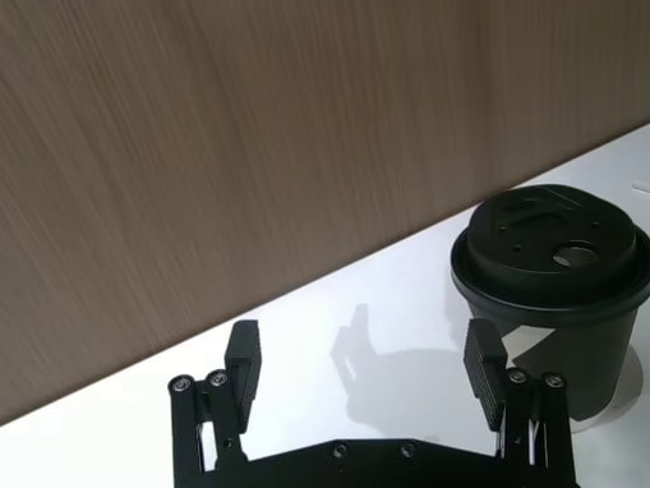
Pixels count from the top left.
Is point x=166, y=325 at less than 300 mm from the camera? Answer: no
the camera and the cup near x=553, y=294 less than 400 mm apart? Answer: yes
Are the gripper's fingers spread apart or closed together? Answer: Spread apart
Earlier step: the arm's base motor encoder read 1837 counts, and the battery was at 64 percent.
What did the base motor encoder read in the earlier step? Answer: 1837 counts
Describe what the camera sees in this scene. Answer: A dark takeaway cup with a black lid stands on a white surface at the right, next to a brown wood-grain panel. The two black fingers of a gripper reach in from the bottom and cast a shadow on the surface.
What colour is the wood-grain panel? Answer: The wood-grain panel is brown.
